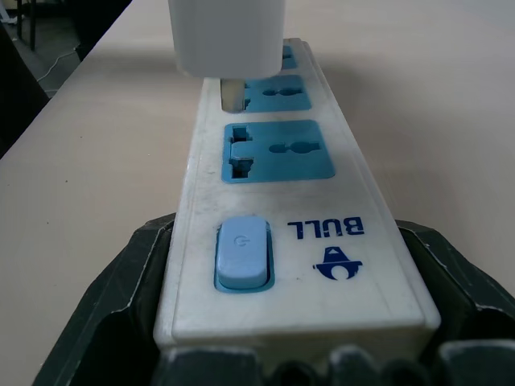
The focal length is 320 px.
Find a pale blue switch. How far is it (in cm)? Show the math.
Position in the image: (242, 260)
Edge pixels: (241, 216), (241, 289)
Size in the image = 289 - 216 = 73 px
Physical size ≈ 1.6 cm
Depth = focal length × physical size / size in the image = 320 × 1.6 / 73 = 7.0 cm
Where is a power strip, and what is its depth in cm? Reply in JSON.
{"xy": [342, 283], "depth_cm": 6.3}
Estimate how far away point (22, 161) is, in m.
0.17
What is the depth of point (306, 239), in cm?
7.0
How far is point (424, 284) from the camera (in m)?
0.06
